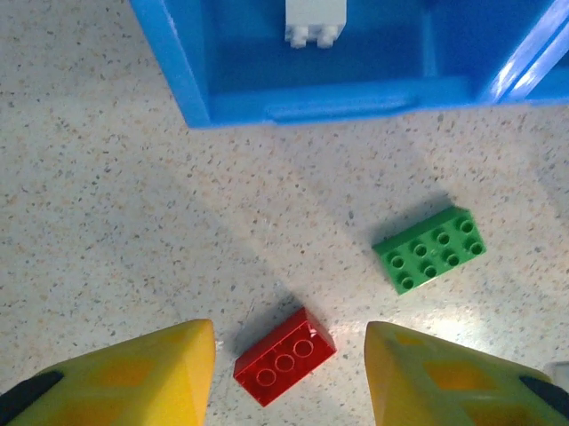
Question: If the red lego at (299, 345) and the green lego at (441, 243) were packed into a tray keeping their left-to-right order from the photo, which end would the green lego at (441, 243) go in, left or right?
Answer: right

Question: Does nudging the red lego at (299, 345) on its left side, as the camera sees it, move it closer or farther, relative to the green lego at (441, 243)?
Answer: closer

